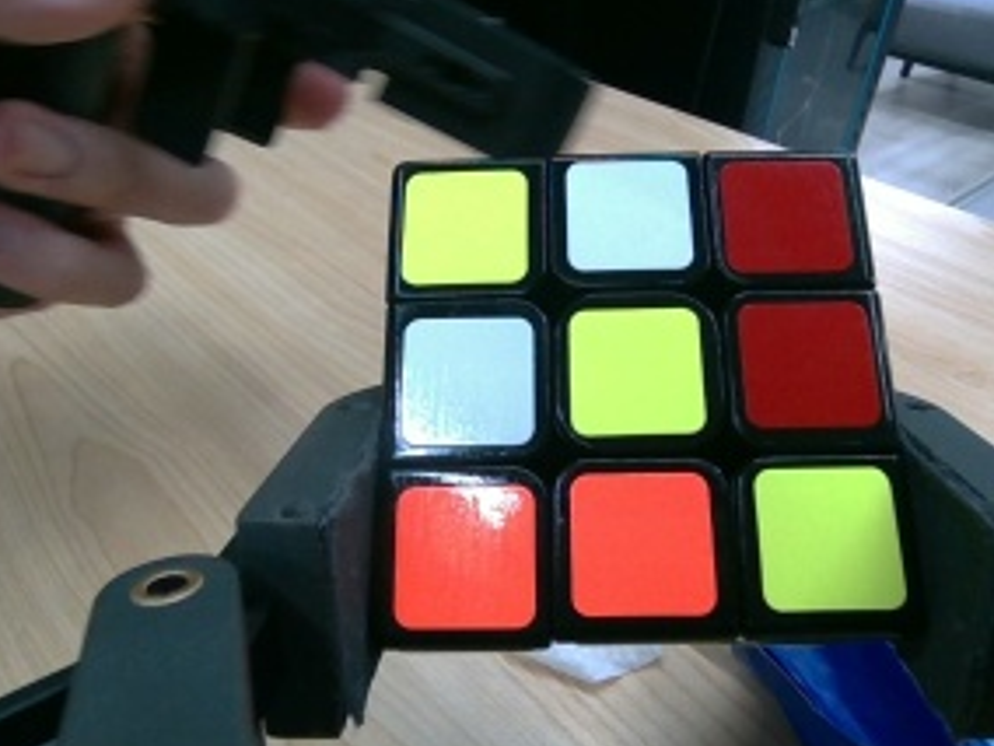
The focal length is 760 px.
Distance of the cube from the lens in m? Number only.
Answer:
0.084
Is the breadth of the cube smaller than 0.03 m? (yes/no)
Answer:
No
